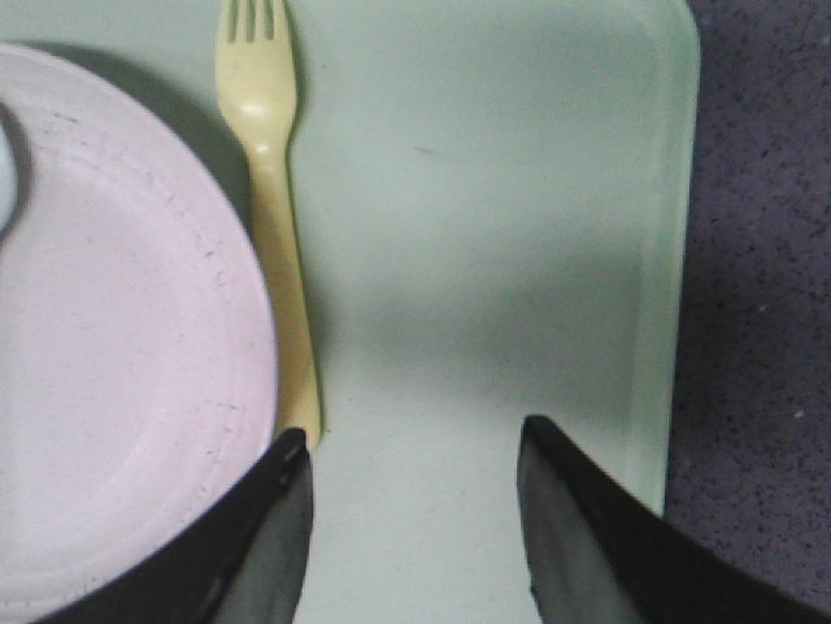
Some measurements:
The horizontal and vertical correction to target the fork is 55 mm to the left and 68 mm up.
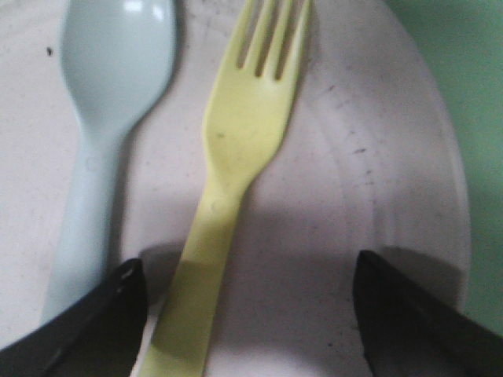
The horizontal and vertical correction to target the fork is 3 mm to the left and 50 mm up.
